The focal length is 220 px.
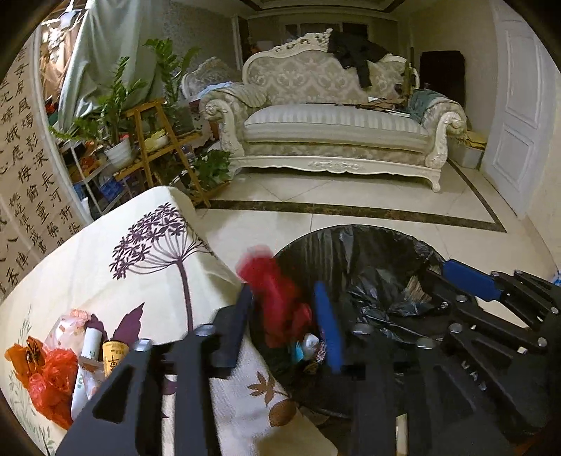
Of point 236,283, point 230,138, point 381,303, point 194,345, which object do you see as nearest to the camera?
point 194,345

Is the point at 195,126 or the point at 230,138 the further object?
the point at 230,138

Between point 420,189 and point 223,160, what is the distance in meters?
1.412

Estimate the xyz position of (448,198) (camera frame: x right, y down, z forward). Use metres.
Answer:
(1.248, -0.283, 1.252)

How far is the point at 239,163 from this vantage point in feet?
4.897

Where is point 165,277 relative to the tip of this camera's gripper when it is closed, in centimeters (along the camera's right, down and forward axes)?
(-10.7, 0.4, 4.2)

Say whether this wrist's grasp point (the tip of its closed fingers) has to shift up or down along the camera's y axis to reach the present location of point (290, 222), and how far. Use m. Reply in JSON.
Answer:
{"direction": "up", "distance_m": 0.109}

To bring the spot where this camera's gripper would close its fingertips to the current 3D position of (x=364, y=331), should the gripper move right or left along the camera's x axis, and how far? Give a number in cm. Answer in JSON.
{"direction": "right", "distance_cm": 3.3}

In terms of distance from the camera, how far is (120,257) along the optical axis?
0.649 ft

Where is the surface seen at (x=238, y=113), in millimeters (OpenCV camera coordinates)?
(-297, -818, 1260)

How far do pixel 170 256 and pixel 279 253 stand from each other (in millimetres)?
147

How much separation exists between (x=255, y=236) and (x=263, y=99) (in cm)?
124.0

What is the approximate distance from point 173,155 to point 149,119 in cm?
27.5

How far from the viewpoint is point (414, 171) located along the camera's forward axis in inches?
49.78

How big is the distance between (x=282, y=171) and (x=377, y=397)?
5.401ft

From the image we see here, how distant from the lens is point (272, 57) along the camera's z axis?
1.463m

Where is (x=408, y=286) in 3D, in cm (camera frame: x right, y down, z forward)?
(19.7, 8.0, 29.1)

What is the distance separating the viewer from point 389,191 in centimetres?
133.6

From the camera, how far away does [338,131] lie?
3.900 feet

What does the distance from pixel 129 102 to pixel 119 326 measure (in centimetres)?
139.5

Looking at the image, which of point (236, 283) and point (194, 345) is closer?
point (194, 345)

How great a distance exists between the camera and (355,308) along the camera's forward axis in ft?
0.937

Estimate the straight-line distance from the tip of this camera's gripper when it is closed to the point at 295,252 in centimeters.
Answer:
17.4

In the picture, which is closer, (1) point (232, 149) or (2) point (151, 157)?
(2) point (151, 157)

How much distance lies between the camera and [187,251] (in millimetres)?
196

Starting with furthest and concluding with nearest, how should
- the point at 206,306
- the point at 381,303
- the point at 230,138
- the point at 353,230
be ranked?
the point at 230,138, the point at 353,230, the point at 381,303, the point at 206,306

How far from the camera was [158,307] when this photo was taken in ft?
0.496
